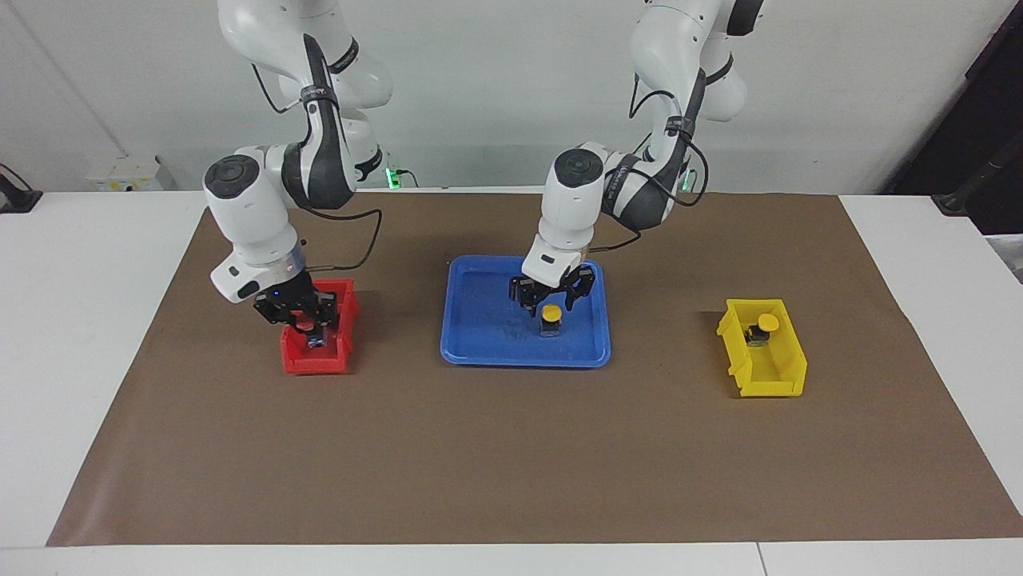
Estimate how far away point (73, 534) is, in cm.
77.8
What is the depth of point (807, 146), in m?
1.95
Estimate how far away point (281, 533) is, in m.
0.79
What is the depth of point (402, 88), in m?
1.69
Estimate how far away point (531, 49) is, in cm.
158.6
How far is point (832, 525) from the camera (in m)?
0.81
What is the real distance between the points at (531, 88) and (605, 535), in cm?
142.0
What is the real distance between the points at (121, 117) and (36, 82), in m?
0.23
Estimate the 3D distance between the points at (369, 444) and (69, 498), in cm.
48.5
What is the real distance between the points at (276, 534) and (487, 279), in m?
0.60
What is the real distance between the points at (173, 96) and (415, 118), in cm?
81.3
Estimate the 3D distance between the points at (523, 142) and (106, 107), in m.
1.45
